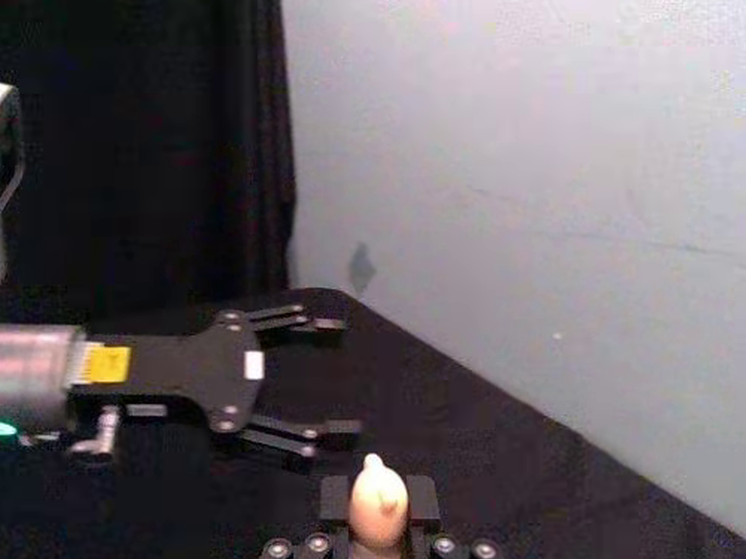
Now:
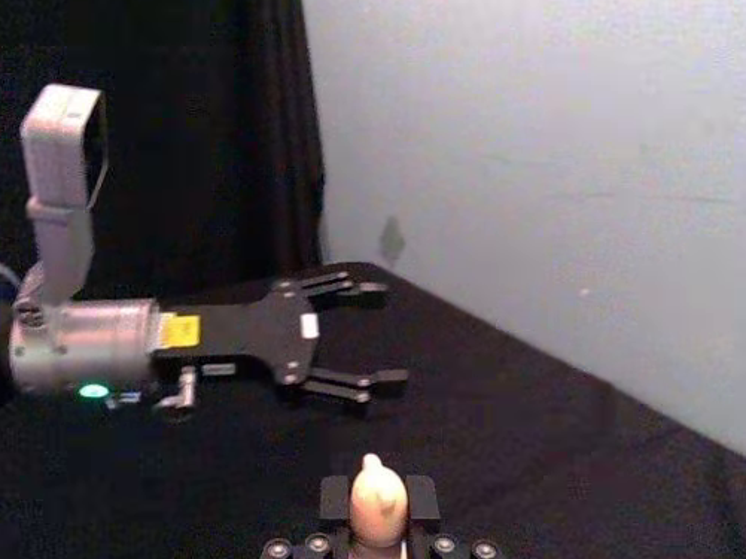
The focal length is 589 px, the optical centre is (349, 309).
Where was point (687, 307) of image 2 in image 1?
[665, 360]
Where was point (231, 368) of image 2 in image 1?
[161, 410]
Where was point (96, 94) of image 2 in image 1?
[5, 89]
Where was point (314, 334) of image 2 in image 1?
[259, 375]
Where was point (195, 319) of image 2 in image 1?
[125, 352]
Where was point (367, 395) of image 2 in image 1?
[312, 449]
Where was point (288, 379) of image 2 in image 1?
[224, 426]
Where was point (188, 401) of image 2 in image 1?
[106, 447]
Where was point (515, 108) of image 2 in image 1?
[495, 138]
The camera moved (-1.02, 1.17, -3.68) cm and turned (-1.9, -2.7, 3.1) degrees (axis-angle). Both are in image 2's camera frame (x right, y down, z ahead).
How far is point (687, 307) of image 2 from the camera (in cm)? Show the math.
In image 1: (665, 360)
Lens distortion: small
Without the rotation = (665, 360) rotated by (1.9, 2.7, -3.1) degrees = (703, 323)
Disparity in x = 703 - 687 = 16 px
Pixels from centre = 703 - 349 = 354 px
Depth = (focal length * move right - pixels from centre * move ahead) / disparity = (589 * (-1.02) - 354 * (-3.68)) / 16 = (-600.78 - (-1302.72)) / 16 = 701.94 / 16 = 43.9 cm
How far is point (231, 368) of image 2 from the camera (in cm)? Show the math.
In image 1: (161, 410)
Lens distortion: small
Without the rotation = (161, 410) rotated by (1.9, 2.7, -3.1) degrees = (197, 398)
Disparity in x = 197 - 231 = -34 px
Pixels from centre = 197 - 349 = -152 px
Depth = (focal length * move right - pixels from centre * move ahead) / disparity = (589 * (-1.02) - (-152) * (-3.68)) / (-34) = (-600.78 - 559.36) / (-34) = -1160.14 / (-34) = 34.1 cm
